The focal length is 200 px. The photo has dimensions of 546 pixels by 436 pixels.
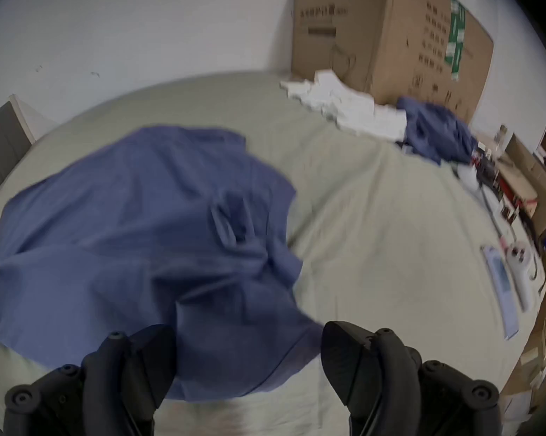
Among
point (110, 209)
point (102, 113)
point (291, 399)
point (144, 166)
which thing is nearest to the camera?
point (291, 399)

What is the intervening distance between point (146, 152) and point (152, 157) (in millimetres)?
19

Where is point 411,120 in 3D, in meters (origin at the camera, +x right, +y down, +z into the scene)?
(0.295, -0.210, 0.329)

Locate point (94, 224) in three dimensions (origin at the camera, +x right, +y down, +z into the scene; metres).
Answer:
(-0.147, 0.002, 0.122)

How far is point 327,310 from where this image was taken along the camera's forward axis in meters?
0.137

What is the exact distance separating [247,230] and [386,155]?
0.296 meters

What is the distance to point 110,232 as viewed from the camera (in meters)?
0.116

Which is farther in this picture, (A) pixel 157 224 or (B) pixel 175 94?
(B) pixel 175 94

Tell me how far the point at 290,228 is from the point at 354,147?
208 mm

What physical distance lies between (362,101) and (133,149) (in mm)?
434

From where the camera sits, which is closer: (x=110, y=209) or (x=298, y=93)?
(x=110, y=209)

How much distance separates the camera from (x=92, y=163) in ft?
0.694

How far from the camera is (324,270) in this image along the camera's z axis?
158mm

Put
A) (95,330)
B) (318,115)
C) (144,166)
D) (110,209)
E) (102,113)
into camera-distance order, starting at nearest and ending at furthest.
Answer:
1. (95,330)
2. (110,209)
3. (144,166)
4. (318,115)
5. (102,113)

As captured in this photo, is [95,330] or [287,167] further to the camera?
[287,167]

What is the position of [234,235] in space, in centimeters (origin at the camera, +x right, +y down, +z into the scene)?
(-2.5, 1.1, 12.6)

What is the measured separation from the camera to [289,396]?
96mm

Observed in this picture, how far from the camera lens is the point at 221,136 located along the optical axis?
0.253 meters

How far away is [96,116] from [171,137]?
1.796ft

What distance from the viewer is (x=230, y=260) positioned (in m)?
0.113

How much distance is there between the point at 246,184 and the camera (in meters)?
0.195

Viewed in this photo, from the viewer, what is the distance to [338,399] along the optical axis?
95 mm

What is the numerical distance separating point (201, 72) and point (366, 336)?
1.024 meters
